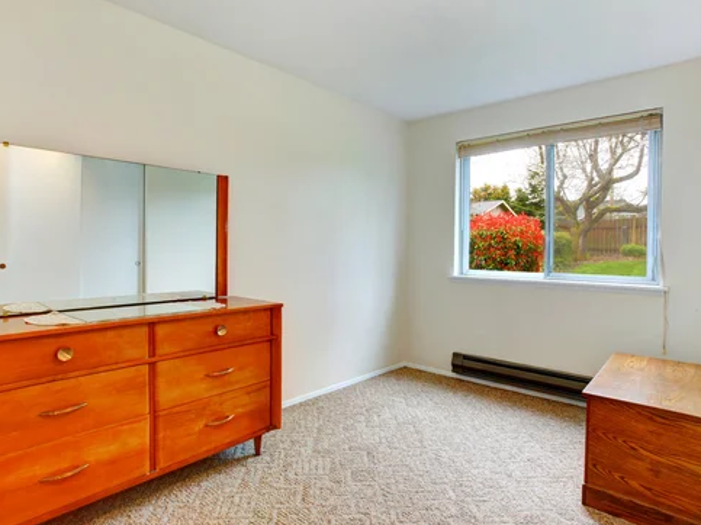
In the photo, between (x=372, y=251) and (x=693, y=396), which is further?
(x=372, y=251)

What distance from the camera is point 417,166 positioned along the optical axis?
3.85m

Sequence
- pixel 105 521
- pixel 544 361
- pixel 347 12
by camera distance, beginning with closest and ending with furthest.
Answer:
pixel 105 521, pixel 347 12, pixel 544 361

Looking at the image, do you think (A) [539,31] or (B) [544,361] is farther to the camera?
(B) [544,361]

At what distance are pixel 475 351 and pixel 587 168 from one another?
1632mm

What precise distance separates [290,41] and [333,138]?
2.95 ft

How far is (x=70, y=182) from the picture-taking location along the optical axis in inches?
76.7

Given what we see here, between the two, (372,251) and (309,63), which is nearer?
(309,63)

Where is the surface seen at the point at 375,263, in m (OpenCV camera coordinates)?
(0.21, 0.01, 3.62)

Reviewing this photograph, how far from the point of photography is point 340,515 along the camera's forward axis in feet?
5.86

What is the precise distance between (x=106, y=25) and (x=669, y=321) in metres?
3.57

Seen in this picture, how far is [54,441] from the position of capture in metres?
1.53

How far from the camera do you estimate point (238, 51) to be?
2550 millimetres

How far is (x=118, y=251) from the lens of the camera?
2.12 metres

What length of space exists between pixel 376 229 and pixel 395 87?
3.76 feet

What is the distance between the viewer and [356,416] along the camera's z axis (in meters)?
2.78

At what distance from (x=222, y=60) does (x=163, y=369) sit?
1.80 m

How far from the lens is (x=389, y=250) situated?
3767 mm

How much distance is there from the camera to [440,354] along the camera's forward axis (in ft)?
12.2

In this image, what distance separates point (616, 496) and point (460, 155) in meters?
2.62

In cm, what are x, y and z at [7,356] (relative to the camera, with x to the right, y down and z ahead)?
(-115, 31, 142)

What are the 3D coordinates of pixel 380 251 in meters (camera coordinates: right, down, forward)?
(0.27, -0.10, 3.67)

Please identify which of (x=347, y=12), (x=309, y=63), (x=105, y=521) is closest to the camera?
(x=105, y=521)
